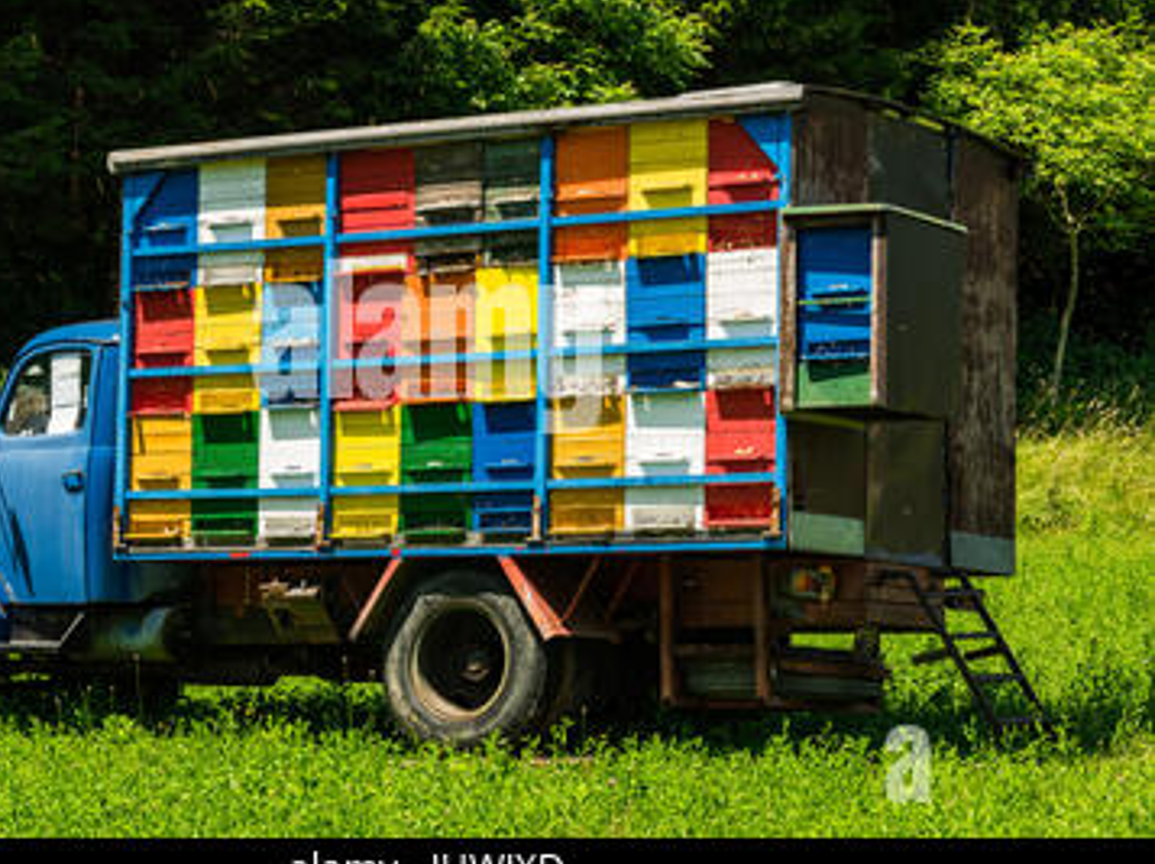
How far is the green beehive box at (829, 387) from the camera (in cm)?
1232.8
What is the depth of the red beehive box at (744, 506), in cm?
1257.0
